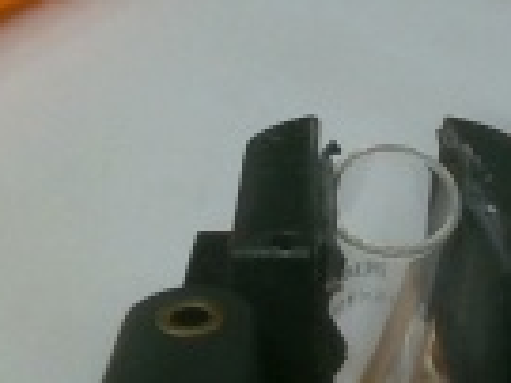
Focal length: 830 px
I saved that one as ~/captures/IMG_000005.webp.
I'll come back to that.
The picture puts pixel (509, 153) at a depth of 10 centimetres.
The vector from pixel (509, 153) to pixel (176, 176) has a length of 25 centimetres.
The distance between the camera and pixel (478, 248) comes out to 8 centimetres.
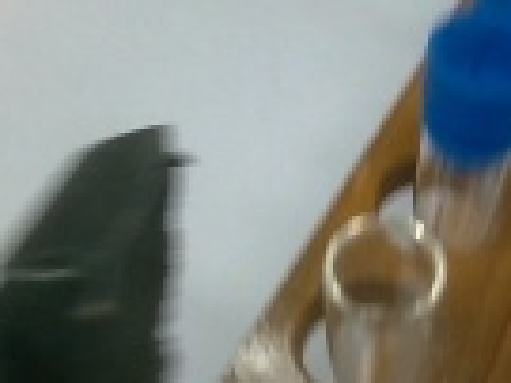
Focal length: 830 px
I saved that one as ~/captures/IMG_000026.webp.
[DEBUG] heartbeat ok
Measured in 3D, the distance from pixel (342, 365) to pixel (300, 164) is 15 centimetres.
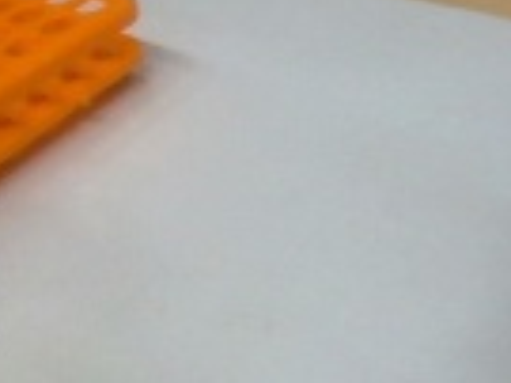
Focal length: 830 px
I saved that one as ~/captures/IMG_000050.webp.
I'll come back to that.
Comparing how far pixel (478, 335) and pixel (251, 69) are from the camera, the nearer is pixel (478, 335).
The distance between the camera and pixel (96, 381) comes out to 29 centimetres.
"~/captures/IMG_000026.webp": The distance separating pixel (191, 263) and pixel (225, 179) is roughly 3 centimetres.
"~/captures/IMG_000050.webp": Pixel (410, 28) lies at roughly 45 centimetres from the camera.
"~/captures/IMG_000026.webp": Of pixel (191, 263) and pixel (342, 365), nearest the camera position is pixel (342, 365).
